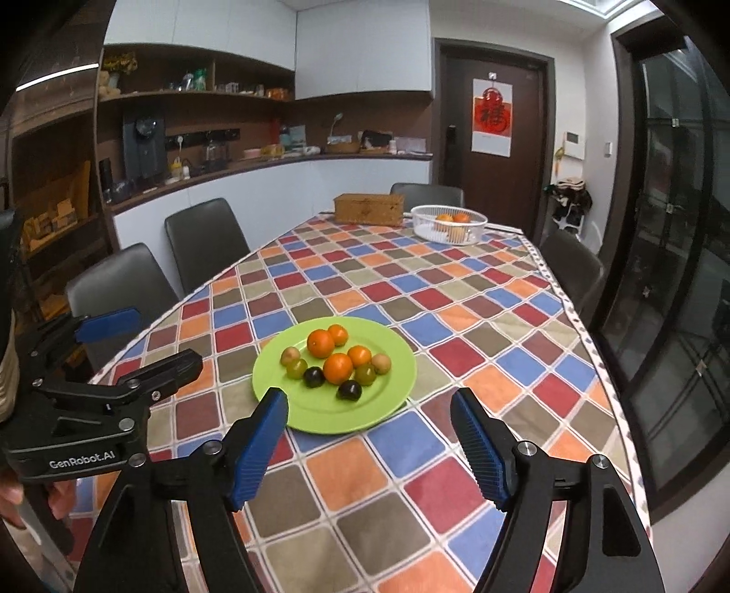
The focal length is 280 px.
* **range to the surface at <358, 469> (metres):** 0.26
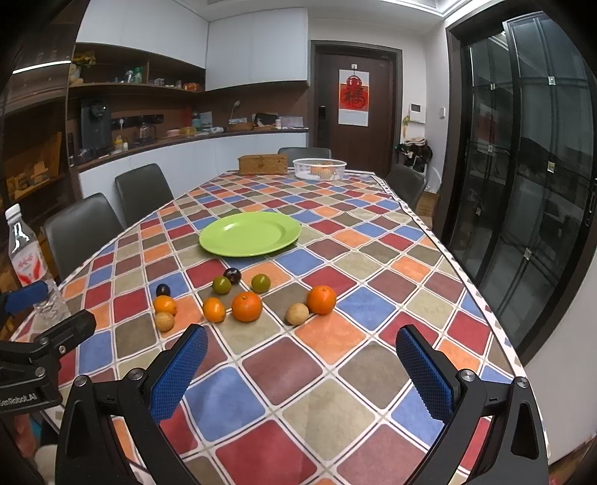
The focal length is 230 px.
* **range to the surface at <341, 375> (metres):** 0.22
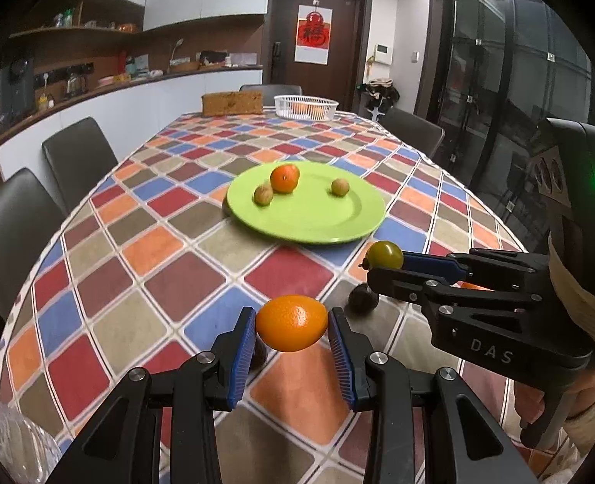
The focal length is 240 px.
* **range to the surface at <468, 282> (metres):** 0.14
